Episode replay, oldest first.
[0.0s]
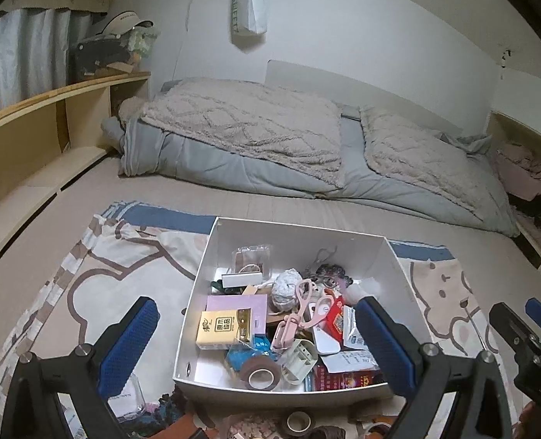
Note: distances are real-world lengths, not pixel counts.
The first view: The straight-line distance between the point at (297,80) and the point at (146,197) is 807 millimeters.
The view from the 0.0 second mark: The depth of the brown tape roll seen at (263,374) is 228 millimeters.
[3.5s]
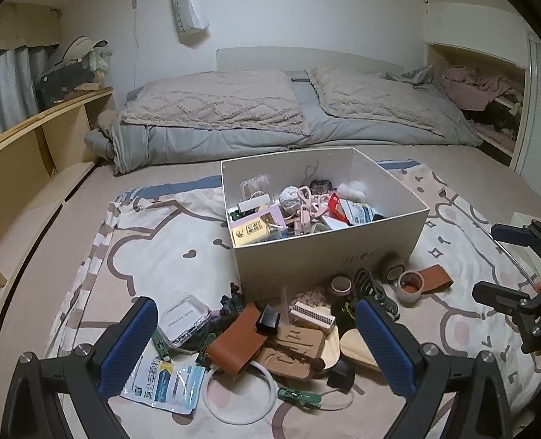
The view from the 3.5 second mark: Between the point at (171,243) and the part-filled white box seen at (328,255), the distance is 293 millimeters.
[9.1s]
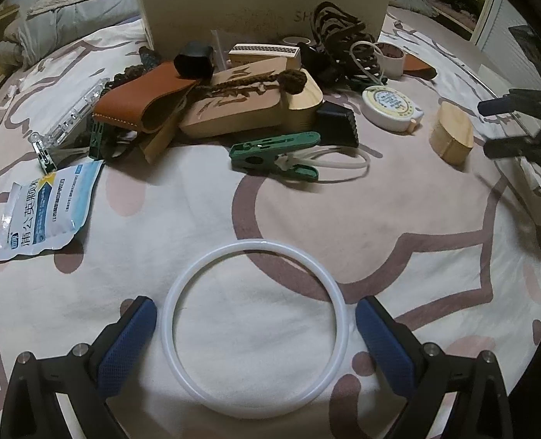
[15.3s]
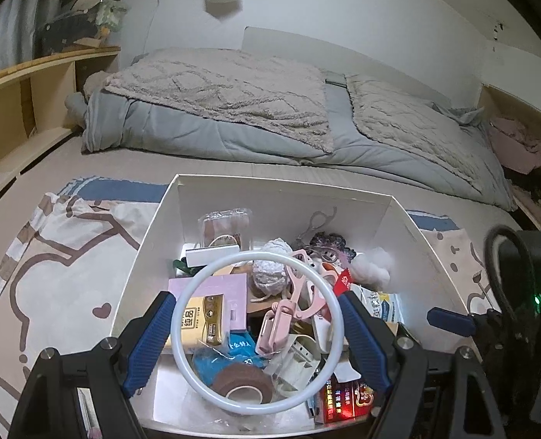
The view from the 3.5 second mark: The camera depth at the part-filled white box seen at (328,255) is 303 millimeters.
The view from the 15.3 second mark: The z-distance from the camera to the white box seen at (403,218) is 288 millimeters.
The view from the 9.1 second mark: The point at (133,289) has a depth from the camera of 95 millimeters.
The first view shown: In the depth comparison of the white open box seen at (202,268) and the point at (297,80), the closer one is the white open box seen at (202,268).
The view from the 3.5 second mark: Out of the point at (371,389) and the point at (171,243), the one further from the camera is the point at (171,243).
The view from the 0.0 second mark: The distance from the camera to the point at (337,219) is 670 millimeters.
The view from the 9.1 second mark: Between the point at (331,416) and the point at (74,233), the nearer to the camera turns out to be the point at (331,416).
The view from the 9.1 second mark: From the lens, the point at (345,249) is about 114 millimeters away.
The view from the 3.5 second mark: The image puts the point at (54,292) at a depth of 291 millimeters.
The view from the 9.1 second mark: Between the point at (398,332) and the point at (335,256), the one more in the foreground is the point at (398,332).
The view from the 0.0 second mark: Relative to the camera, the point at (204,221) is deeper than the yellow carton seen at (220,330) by 242 millimeters.
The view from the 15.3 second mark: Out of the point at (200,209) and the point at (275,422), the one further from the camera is the point at (200,209).
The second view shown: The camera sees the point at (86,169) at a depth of 695 millimeters.
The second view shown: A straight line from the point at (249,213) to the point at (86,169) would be 726 millimeters long.
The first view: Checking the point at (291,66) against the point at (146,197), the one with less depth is the point at (146,197).
